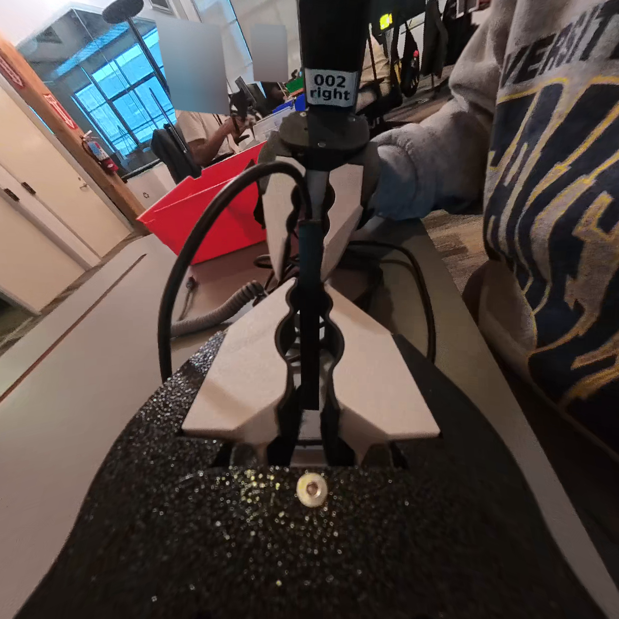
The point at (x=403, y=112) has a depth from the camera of 361 cm.
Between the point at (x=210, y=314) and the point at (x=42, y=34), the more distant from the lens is the point at (x=42, y=34).
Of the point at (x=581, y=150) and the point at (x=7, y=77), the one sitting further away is the point at (x=7, y=77).
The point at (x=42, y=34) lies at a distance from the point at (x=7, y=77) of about 212 cm.
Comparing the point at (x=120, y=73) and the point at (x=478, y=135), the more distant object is the point at (x=120, y=73).
